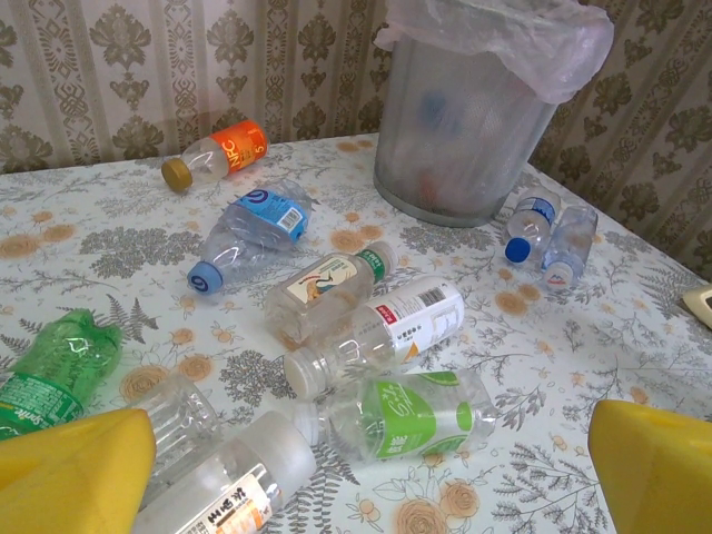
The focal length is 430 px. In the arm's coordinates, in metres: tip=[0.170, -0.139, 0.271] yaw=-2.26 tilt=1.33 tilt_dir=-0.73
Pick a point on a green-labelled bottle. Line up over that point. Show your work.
Green-labelled bottle: at (417, 415)
Where the gripper would land: below the picture
Error right in the picture ≈ 0.075 m
Error up in the picture ≈ 0.131 m
Picture right, in the arm's axes = (cos(yaw), sin(yaw)) = (cos(-2.26), sin(-2.26)) = (-0.636, -0.772)
Picture up, in the arm's axes = (-sin(yaw), cos(yaw)) = (0.772, -0.636)
Move = error right × picture right + error up × picture up = 0.075 × (-0.636, -0.772) + 0.131 × (0.772, -0.636) = (0.053, -0.141) m
Goal = tip + move = (0.170, -0.139) + (0.053, -0.141) = (0.223, -0.280) m
Length of the move = √(0.053² + (-0.141)²) = 0.151 m
Lined up to begin with (within 0.02 m)? 0.151 ≥ 0.02, so no
